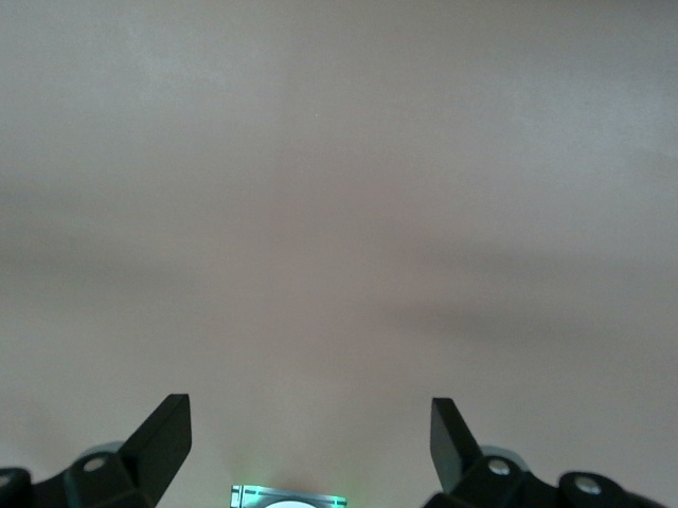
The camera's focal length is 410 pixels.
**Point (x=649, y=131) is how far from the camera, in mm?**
531 mm

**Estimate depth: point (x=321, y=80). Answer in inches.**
20.4 in

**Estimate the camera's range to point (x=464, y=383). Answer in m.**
0.632 m

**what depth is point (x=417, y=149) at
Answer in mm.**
539 mm

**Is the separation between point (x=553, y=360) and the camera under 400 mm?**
no

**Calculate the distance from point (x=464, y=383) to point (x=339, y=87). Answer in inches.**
18.5 in

